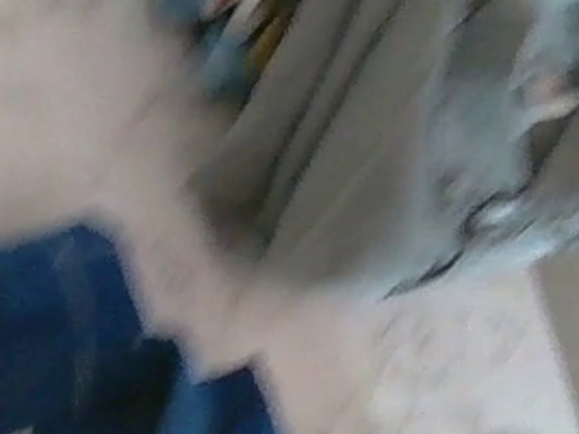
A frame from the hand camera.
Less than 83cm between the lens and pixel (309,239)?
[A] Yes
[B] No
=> A
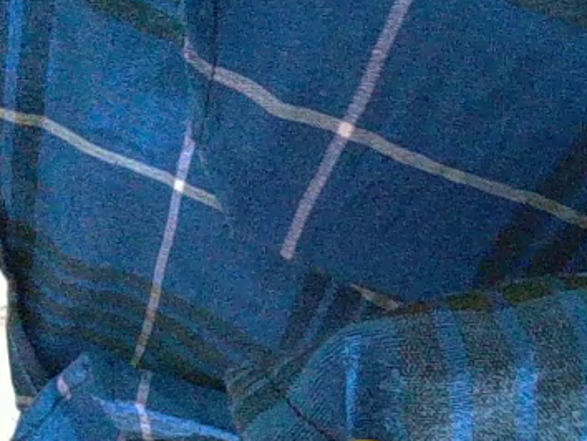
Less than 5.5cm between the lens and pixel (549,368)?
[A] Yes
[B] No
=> B
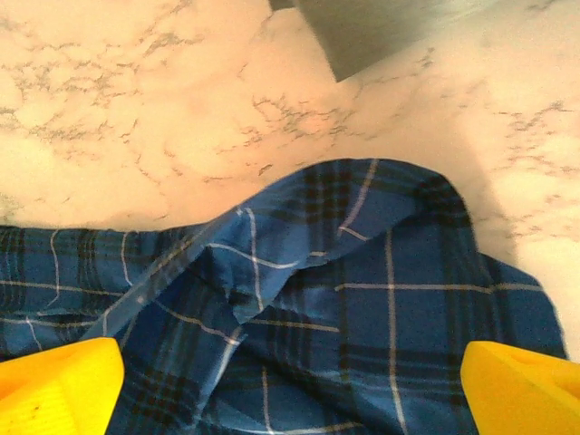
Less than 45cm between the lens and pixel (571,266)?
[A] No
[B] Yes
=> B
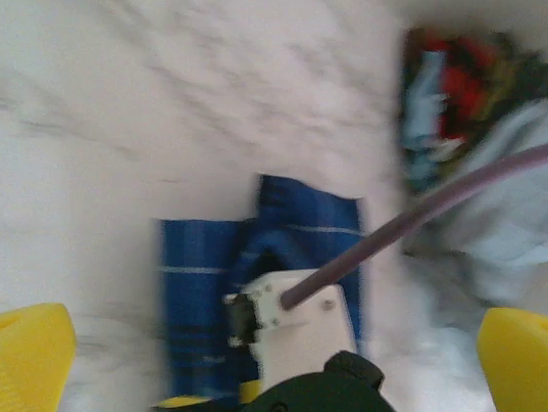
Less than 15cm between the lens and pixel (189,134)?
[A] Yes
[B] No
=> B
